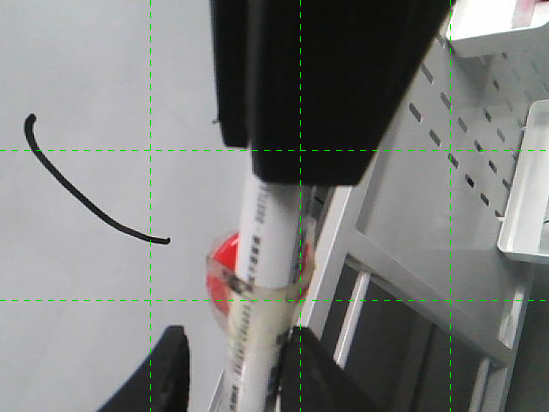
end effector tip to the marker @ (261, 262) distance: 2.8 cm
